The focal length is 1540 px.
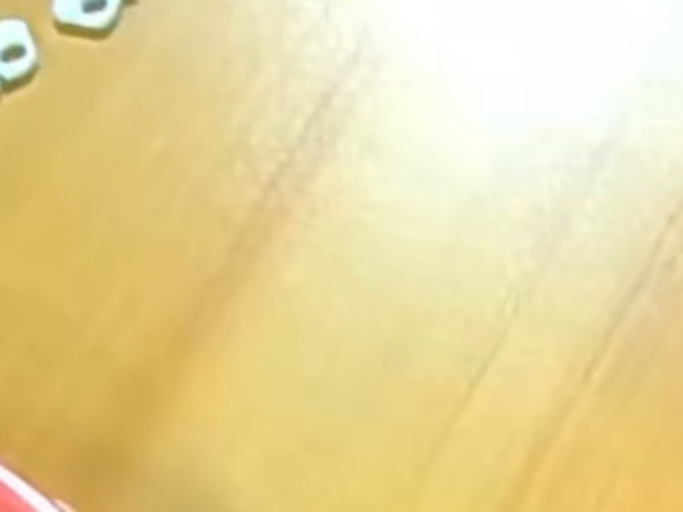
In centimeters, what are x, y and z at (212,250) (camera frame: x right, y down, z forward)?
(-2.2, -0.1, 26.7)

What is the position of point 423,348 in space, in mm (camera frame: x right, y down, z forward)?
(14, 15, 256)

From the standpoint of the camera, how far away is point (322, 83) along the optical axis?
0.916 feet

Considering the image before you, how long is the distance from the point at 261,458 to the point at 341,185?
0.051 m

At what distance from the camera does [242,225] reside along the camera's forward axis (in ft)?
0.882

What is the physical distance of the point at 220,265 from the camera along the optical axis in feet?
0.873

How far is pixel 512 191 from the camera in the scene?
0.266m

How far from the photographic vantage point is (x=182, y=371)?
25.9 cm

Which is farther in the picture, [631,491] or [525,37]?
[525,37]

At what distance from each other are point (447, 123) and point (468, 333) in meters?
0.040

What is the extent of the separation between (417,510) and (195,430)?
0.128 feet

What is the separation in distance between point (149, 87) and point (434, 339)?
0.072 metres

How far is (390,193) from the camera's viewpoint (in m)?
0.269

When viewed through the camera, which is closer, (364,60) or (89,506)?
(89,506)

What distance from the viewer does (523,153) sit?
0.269 meters

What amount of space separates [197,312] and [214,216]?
0.059 feet

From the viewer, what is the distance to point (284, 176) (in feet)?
0.894

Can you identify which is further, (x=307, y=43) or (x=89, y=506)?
(x=307, y=43)

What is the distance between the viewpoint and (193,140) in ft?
0.908

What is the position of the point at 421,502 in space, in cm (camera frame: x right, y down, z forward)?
(1.3, 3.9, 24.5)
